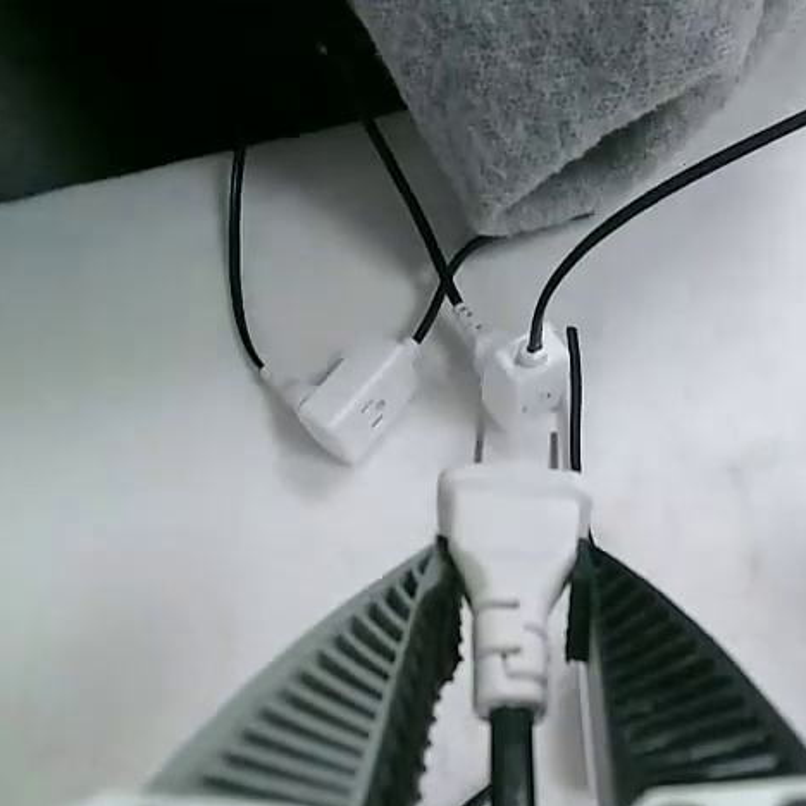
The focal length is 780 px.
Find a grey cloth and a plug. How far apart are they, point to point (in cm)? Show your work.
Grey cloth: pixel (545, 104), depth ~ 29.1 cm
Plug: pixel (353, 405), depth ~ 31.2 cm
Gap in the image plane ~ 13.6 cm
Depth gap = 31.2 - 29.1 = 2.1 cm
Straight-line distance = sqrt(gap in the image plane**2 + depth gap**2) = sqrt(13.6**2 + 2.1**2) = 13.8 cm
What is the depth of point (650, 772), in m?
0.082
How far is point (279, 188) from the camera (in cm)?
40.8
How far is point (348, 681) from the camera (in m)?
0.094
